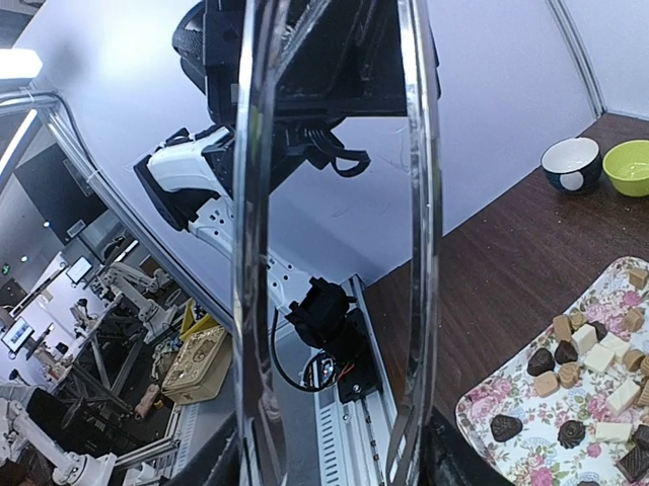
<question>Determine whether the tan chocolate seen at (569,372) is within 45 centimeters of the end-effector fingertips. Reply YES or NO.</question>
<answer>YES</answer>
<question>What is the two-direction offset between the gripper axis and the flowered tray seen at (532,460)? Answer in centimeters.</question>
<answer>Right by 19.6 centimeters, then down by 20.8 centimeters</answer>
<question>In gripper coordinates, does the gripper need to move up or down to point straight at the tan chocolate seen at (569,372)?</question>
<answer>Down</answer>
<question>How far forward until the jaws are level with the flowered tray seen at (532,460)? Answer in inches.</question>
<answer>Around 3.1 inches</answer>
